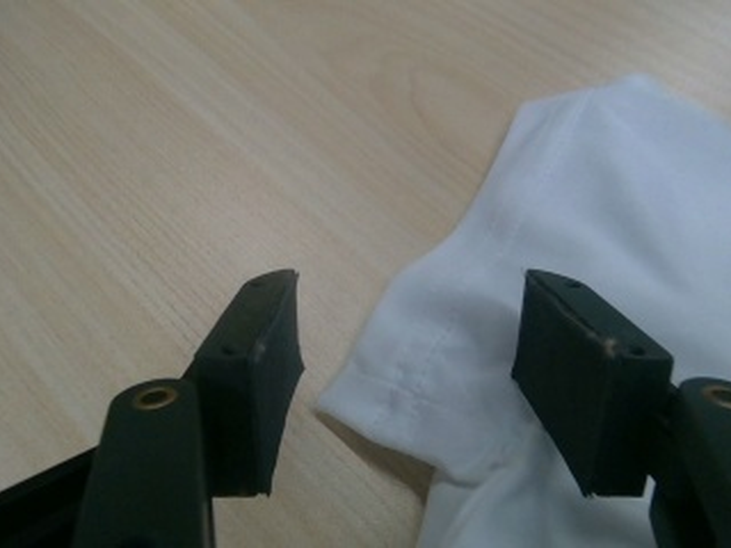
**Question:** From the camera, how far is the spot at (71, 163) (inches)? Number only.
**Answer:** 6.2

**Question:** Point to the cloth.
**Answer:** (624, 229)

**Question:** Distance of the spot at (327, 355) from the lens (inches)? Number only.
**Answer:** 5.2

